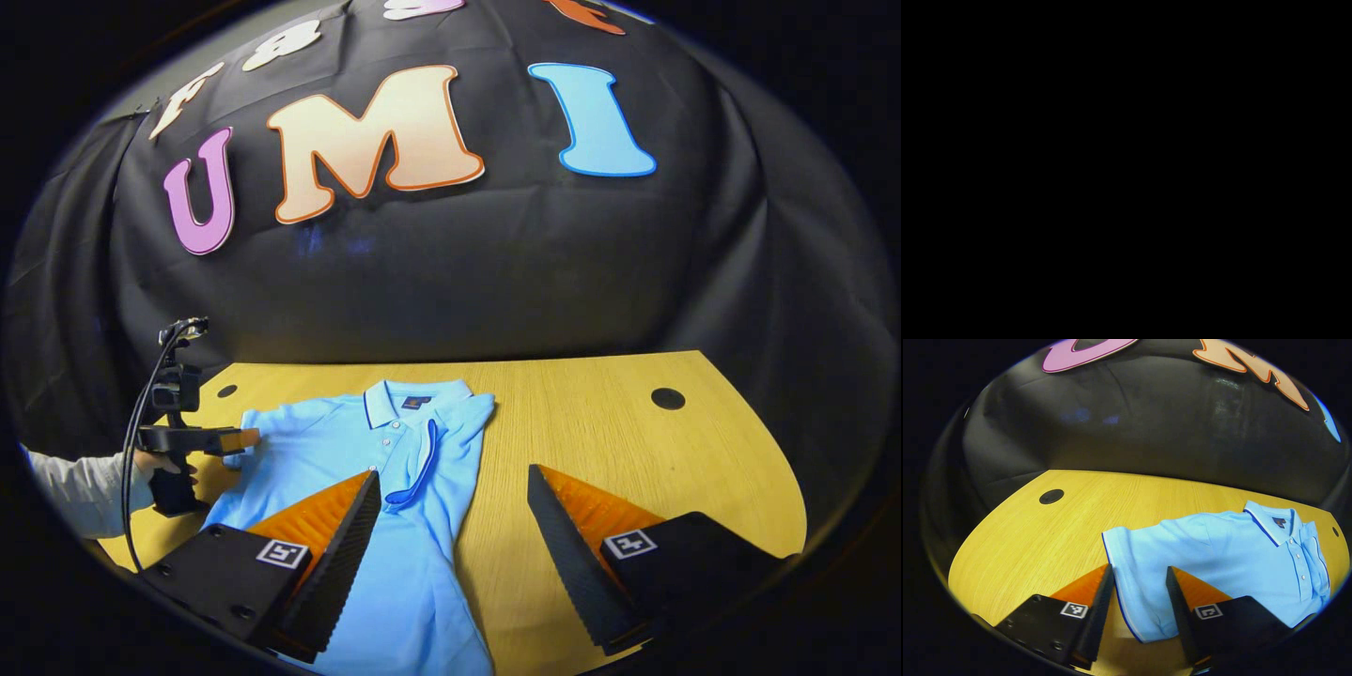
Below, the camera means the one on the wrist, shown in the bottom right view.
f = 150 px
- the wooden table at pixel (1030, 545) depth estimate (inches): 7
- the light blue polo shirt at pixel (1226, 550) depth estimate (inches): 6
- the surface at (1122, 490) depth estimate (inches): 11
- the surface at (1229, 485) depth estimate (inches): 11
